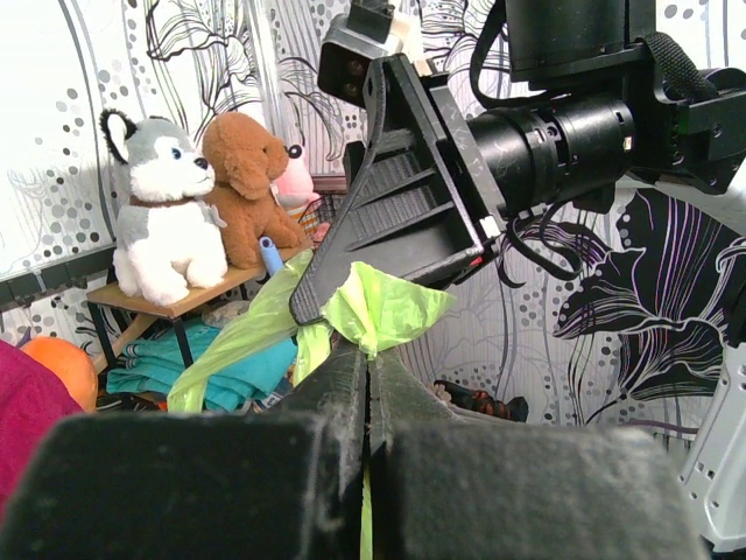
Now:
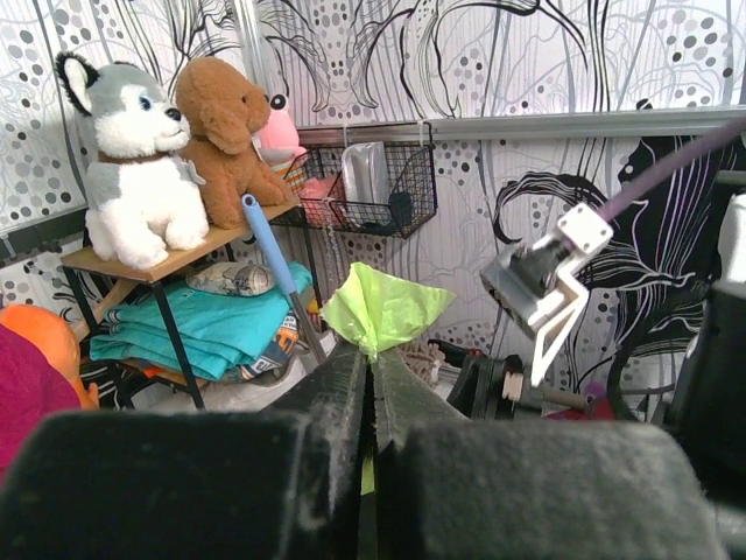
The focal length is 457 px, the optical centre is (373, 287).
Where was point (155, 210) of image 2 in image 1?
[178, 251]
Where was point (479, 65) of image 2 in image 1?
hidden
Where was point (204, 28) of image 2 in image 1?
[229, 85]
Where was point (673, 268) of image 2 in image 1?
[672, 313]
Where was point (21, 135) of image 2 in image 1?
[59, 180]
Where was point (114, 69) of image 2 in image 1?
[150, 123]
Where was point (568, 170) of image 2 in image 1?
[568, 218]
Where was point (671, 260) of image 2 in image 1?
[671, 305]
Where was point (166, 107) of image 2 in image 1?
[194, 157]
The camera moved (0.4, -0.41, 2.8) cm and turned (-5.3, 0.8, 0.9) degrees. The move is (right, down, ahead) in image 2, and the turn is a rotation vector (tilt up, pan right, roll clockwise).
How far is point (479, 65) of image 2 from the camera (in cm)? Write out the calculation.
Match in image 1: hidden, so can't triangulate
Depth: about 68.7 cm
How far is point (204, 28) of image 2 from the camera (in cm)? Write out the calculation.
Match in image 1: (229, 85)
Lens distortion: small
Corrected for the turn = (229, 85) rotated by (5.3, -0.8, -0.9) degrees = (211, 34)
Disparity in x = 211 - 204 = 7 px, too small to triangulate
Depth: about 79.7 cm
